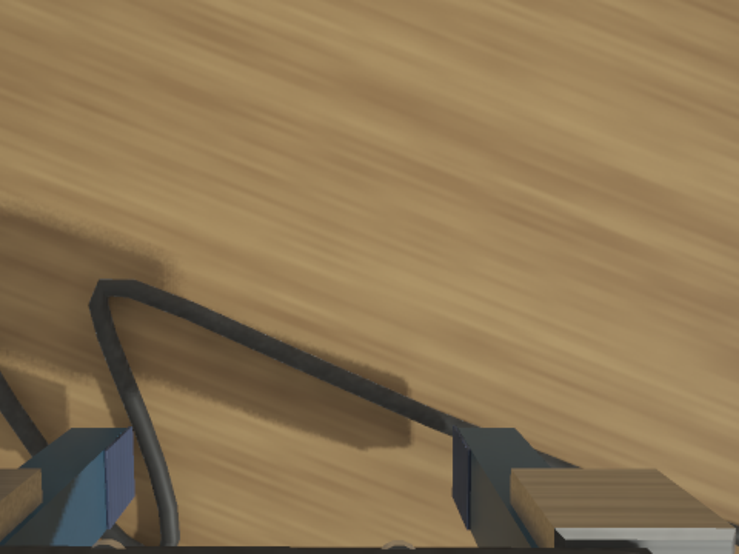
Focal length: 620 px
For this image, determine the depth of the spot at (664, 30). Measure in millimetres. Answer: 147 millimetres
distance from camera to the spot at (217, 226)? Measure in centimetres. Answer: 14.3 centimetres
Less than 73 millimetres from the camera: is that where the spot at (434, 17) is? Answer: no
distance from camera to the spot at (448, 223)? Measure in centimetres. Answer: 14.6 centimetres
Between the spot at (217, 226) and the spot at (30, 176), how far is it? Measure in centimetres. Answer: 4.6 centimetres
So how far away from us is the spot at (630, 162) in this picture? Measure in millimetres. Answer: 148 millimetres
